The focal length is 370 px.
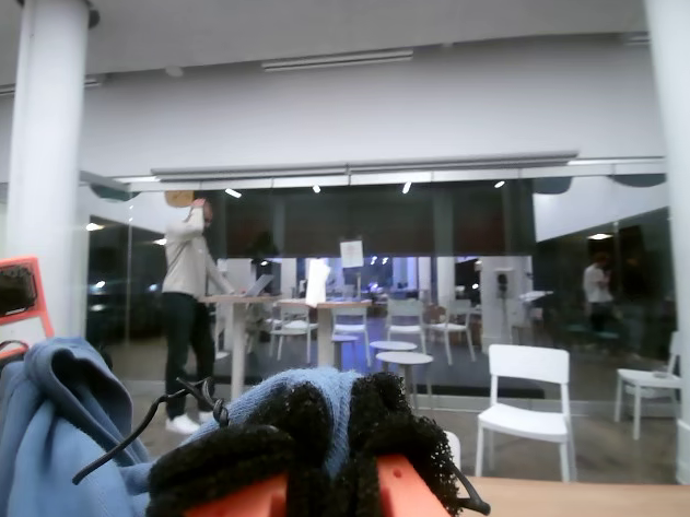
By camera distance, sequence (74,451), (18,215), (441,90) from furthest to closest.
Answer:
(441,90)
(18,215)
(74,451)

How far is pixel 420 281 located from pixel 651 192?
77.56 inches

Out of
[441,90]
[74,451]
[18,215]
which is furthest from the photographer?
[441,90]

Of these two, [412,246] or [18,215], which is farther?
[412,246]

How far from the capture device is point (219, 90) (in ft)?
10.321

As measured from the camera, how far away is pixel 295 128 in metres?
3.121

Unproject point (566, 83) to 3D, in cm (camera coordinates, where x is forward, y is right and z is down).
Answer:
(301.4, 170.5, -135.0)

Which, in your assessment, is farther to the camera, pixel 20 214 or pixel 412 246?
pixel 412 246

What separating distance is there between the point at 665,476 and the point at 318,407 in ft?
10.251

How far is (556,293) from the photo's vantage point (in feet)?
10.962

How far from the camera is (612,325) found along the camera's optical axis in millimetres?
3274

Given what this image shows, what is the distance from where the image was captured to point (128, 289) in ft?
11.362

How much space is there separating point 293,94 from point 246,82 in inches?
16.91

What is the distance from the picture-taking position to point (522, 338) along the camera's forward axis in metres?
3.351

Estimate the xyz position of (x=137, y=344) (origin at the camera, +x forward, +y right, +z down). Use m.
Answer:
(3.439, -2.004, 0.835)

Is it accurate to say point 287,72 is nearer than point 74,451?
No

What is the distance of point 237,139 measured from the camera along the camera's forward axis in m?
3.147

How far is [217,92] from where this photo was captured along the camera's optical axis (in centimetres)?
314.6

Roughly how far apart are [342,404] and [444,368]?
137.45 inches

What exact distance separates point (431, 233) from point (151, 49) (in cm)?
276.1

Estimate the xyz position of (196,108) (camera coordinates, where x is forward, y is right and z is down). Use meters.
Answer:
(3.157, -1.302, -1.314)

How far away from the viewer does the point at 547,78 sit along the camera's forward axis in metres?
3.023

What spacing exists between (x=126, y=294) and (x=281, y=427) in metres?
3.997
